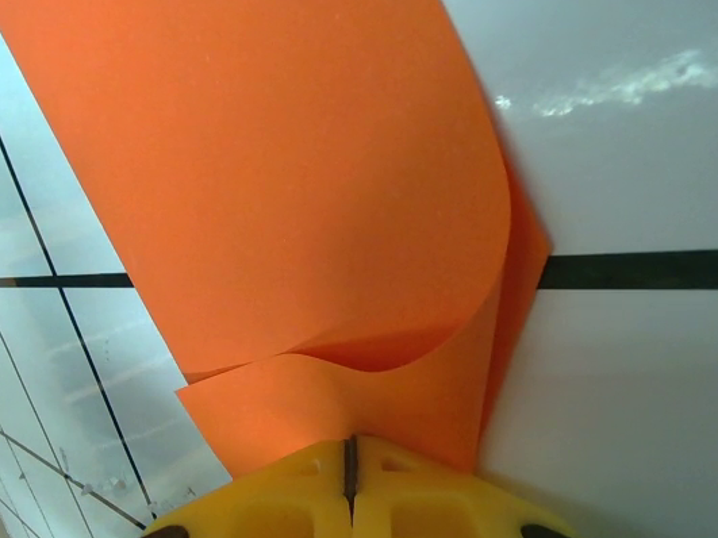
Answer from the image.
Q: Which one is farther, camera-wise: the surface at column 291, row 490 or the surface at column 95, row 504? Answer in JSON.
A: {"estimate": "surface at column 95, row 504"}
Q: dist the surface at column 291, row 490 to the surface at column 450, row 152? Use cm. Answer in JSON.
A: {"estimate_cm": 4.8}
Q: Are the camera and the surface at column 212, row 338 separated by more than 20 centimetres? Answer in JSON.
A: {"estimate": false}
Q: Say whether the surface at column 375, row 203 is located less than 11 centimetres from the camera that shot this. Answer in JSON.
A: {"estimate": true}
